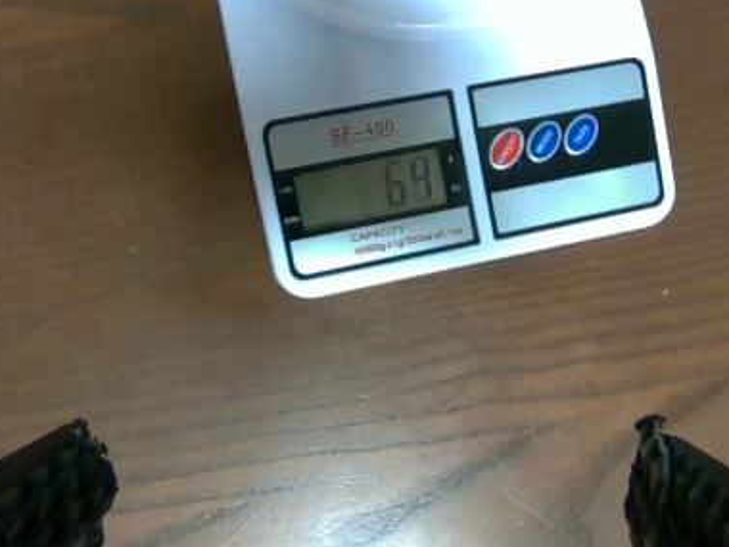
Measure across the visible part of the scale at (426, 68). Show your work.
Actual size ≈ 15.1 cm
Edge pixels: (240, 105), (647, 24)
Size in pixels = √((647 − 240)² + (105 − 24)²) = 415 px
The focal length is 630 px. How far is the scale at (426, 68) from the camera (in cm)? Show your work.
Depth = focal length × actual size / size in pixels = 630 × 15.1 / 415 = 22.9 cm
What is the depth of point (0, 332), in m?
0.216
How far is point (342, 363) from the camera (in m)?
0.228
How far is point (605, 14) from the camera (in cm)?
22.7
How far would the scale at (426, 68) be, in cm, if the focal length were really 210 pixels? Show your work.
Depth = focal length × actual size / size in pixels = 210 × 15.1 / 415 = 7.6 cm
